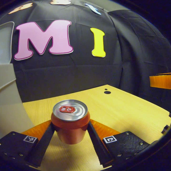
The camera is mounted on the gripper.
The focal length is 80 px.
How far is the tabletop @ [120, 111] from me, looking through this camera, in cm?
Looks like 36.6 centimetres.
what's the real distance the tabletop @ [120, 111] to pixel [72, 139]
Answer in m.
approx 0.343 metres
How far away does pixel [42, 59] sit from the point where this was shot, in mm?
371 millimetres or so.
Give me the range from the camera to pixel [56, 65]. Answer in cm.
It's roughly 43.3 centimetres from the lens.
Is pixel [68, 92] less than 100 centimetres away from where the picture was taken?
yep
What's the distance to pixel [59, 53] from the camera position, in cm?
40.9 centimetres.
